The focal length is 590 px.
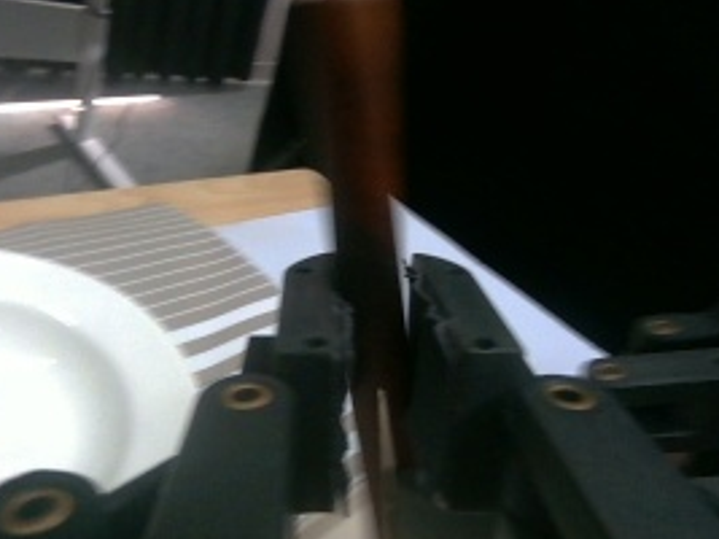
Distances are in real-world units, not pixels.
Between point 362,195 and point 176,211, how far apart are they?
415mm

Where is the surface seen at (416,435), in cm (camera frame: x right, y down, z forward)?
(0.9, 2.6, 9.3)

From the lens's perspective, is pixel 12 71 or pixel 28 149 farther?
pixel 12 71

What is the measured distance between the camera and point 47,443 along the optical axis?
0.25 meters

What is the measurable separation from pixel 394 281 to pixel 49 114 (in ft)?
6.70

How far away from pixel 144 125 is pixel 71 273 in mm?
1849

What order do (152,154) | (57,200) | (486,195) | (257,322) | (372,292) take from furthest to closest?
(152,154), (486,195), (57,200), (257,322), (372,292)

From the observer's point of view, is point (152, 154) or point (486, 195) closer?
point (486, 195)

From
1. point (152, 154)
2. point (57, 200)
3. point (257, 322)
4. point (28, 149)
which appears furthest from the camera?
point (152, 154)

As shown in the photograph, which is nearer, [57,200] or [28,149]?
[57,200]

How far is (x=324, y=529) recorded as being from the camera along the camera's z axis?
27.2 centimetres

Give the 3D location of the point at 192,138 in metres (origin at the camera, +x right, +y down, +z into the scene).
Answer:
(-0.593, -0.461, 2.042)

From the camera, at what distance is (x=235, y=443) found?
6.1 centimetres

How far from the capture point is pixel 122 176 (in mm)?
1629

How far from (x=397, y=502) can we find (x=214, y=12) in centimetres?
260.9

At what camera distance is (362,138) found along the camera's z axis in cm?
8.5

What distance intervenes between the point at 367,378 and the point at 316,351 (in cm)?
2.2

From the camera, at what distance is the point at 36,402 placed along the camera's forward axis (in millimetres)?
265

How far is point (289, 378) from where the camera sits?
0.08m

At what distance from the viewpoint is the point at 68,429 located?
25.9cm

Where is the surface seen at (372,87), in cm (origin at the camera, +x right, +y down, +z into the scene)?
(0.2, -2.5, 8.3)

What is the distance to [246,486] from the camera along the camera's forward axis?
0.06m

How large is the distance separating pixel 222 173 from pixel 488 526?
6.228ft
